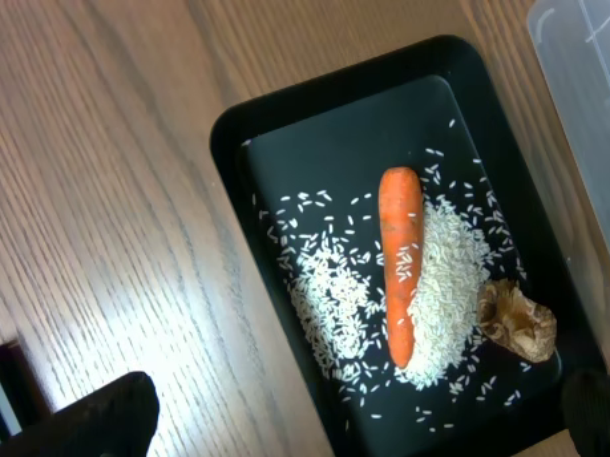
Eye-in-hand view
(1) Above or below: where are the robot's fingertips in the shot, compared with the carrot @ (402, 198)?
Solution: below
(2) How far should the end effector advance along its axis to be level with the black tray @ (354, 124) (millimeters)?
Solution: 247 millimeters
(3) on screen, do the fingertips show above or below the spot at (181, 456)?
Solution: above
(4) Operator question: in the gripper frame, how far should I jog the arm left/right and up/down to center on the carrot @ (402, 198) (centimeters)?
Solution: 2.7 centimeters right / 3.1 centimeters down
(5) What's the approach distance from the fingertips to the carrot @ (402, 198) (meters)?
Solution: 0.202 meters
